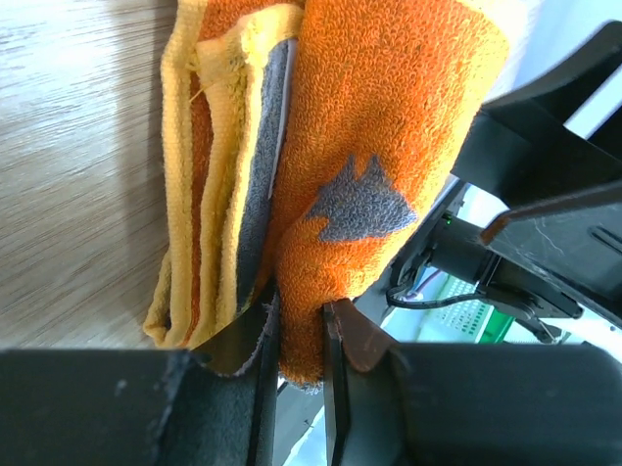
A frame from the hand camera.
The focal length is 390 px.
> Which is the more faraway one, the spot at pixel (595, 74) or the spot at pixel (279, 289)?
spot at pixel (595, 74)
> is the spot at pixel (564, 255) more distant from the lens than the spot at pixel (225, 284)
yes
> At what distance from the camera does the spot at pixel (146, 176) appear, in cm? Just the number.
9.8
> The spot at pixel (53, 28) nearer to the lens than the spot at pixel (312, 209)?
yes
